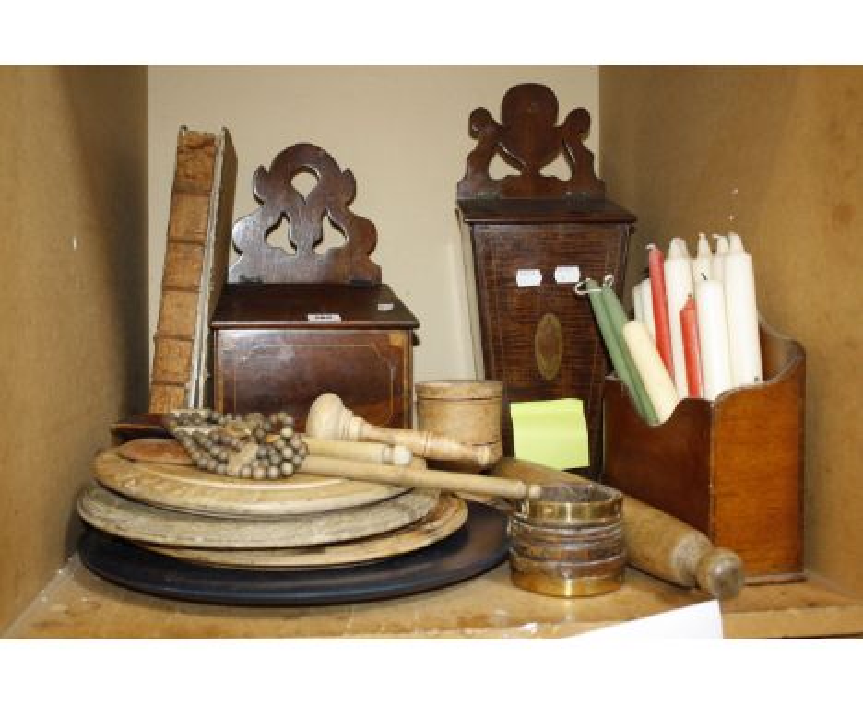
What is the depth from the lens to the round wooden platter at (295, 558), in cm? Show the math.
Edges: (160, 554), (468, 504)
Physical span parallel to the image plane ≈ 26.9 cm
Apparent span = √((468 - 160)² + (554 - 504)²) = 312 px
Focal length ≈ 850 px
Depth = focal length · physical span / apparent span = 850 · 26.9 / 312 = 73.3 cm
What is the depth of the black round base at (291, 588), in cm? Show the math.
Edges: (90, 572), (505, 547)
Physical span parallel to the image plane ≈ 35.4 cm
Apparent span = √((505 - 90)² + (572 - 547)²) = 416 px
Depth = focal length · physical span / apparent span = 850 · 35.4 / 416 = 72.3 cm
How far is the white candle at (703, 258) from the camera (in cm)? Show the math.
Edges: (702, 232), (702, 281)
Physical span parallel to the image plane ≈ 5.4 cm
Apparent span = 281 - 232 = 49 px
Depth = focal length · physical span / apparent span = 850 · 5.4 / 49 = 93.7 cm
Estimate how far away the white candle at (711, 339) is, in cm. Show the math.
Edges: (708, 279), (716, 398)
Physical span parallel to the image plane ≈ 12.3 cm
Apparent span = √((716 - 708)² + (398 - 279)²) = 119 px
Depth = focal length · physical span / apparent span = 850 · 12.3 / 119 = 87.9 cm
